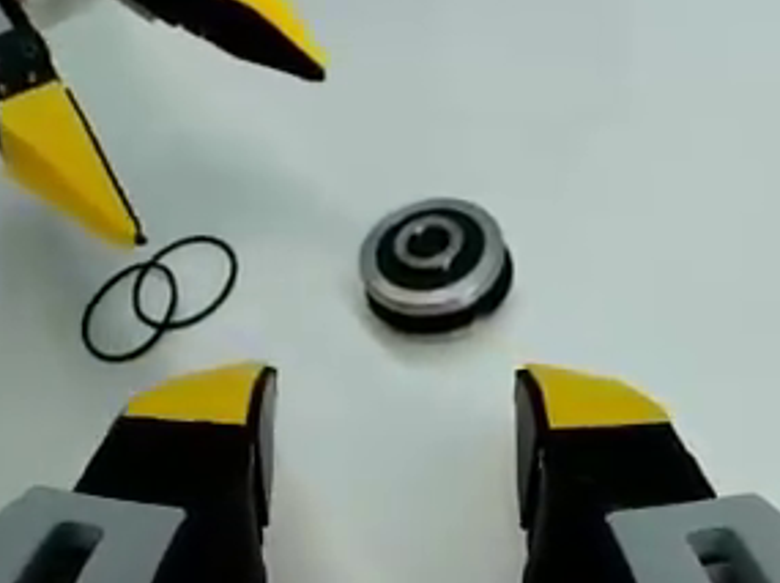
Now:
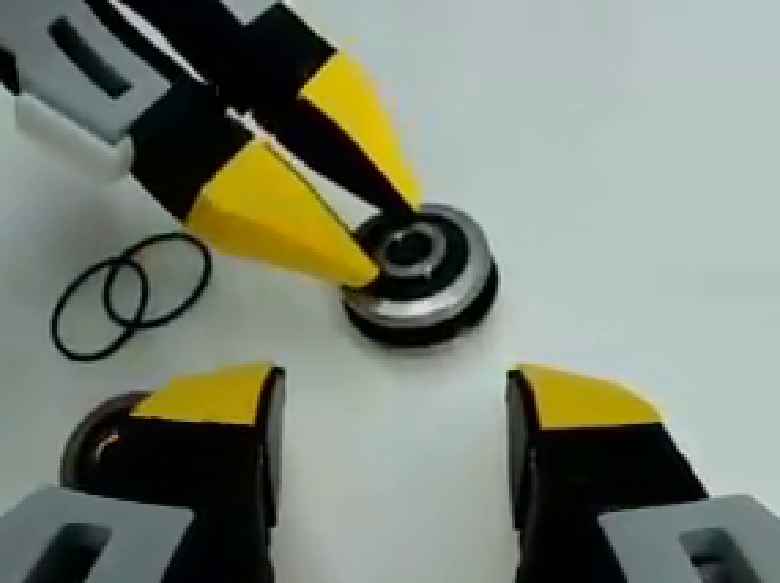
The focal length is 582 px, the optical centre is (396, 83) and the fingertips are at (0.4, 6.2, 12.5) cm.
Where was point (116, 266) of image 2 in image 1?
[144, 270]
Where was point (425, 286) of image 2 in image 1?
[442, 276]
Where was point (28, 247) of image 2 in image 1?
[56, 253]
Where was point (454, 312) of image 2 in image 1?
[470, 301]
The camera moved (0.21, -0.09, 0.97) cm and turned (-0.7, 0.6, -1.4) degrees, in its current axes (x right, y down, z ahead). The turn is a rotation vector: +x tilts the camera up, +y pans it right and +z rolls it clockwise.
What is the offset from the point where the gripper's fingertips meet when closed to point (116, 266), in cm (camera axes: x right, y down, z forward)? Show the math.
Match in image 1: (144, 270)
Lens distortion: too large to triangulate
Depth ≈ 18.8 cm
Right of the camera ≈ -10.3 cm
Down from the camera ≈ 6.7 cm
Offset = (right, down, depth) - fingertips = (-10.3, 6.7, 18.8) - (0.4, 6.2, 12.5) = (-10.7, 0.5, 6.3) cm
Between the fingers? no
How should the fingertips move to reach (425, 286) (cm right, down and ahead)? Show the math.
Match in image 1: (442, 276)
Lens distortion: small
With the camera's turn undone = (442, 276) rotated by (0.7, -0.6, 1.4) degrees = (431, 269)
Shift in y = 269 - 286 = -17 px
Pixels from centre = 269 - 83 = 186 px
Depth = (focal length * move down - pixels from centre * move ahead) / shift = (582 * (-0.09) - 186 * 0.97) / (-17) = (-52.38 - 180.42) / (-17) = -232.8 / (-17) = 13.7 cm
Right of the camera ≈ 0.7 cm
Down from the camera ≈ 5.0 cm
Offset = (right, down, depth) - fingertips = (0.7, 5.0, 13.7) - (0.4, 6.2, 12.5) = (0.3, -1.2, 1.2) cm
Between the fingers? maybe
